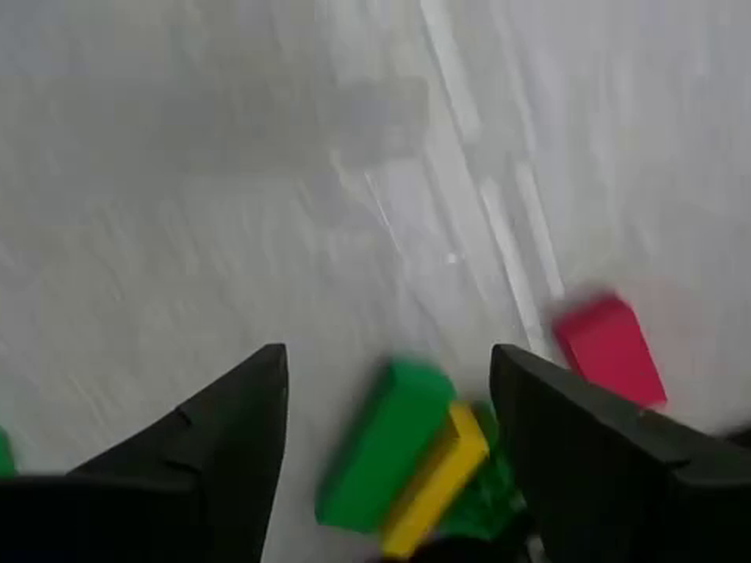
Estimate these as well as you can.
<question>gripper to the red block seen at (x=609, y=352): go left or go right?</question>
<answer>right</answer>
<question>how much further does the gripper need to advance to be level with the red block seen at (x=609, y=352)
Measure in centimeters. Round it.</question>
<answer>10 cm</answer>
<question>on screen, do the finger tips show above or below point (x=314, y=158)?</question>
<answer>below</answer>
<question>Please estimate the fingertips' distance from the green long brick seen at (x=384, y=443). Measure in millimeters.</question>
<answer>129 mm</answer>
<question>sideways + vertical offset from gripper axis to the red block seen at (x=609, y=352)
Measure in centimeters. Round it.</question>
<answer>11 cm right, then 5 cm down</answer>
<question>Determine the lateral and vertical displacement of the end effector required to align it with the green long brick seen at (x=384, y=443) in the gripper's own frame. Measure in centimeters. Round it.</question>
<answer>1 cm right, then 9 cm down</answer>
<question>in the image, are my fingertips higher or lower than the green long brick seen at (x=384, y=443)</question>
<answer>higher</answer>
